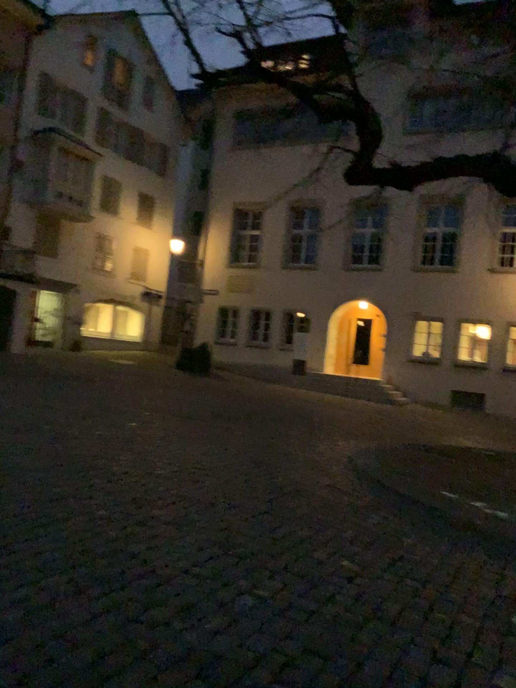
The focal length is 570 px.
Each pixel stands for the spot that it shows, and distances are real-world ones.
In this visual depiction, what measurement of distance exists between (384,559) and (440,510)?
1480mm

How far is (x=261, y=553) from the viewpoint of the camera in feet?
11.5

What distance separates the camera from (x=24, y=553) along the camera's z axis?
123 inches

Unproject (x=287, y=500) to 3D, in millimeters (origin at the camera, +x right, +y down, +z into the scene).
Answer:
(255, 1364, 4781)

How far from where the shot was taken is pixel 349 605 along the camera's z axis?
9.58 ft

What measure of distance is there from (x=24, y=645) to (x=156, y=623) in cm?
55

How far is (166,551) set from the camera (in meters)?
3.36

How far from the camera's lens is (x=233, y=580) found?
306cm

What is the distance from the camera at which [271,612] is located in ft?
8.99

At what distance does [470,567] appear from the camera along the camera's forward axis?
3621 millimetres

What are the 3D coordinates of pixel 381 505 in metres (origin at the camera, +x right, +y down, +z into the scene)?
(1.07, 1.45, 4.93)

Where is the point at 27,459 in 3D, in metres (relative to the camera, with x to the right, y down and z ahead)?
(-2.00, 1.07, 4.97)

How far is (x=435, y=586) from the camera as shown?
3.27m

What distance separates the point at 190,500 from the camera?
14.6ft
